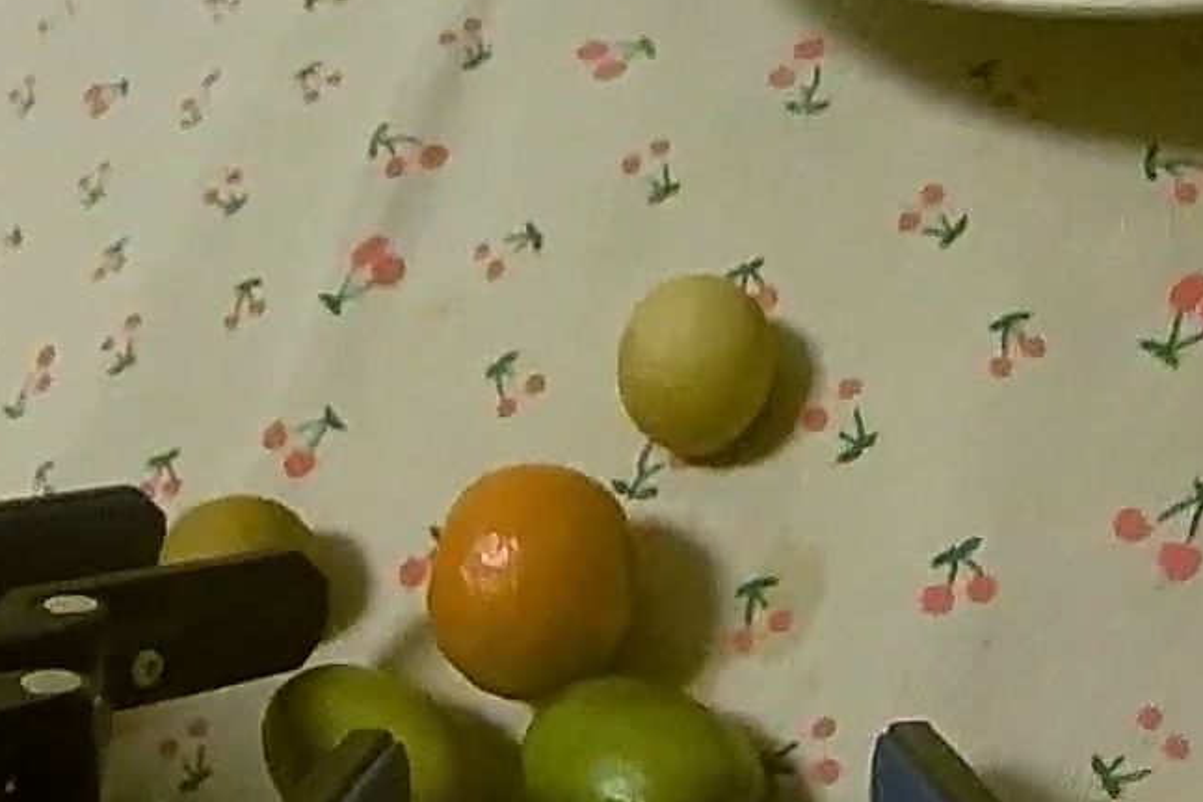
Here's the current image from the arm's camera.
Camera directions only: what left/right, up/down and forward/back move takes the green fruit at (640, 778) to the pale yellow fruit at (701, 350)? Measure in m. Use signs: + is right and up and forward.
[0.009, 0.055, 0.041]
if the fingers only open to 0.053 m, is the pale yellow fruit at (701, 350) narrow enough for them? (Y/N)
Y
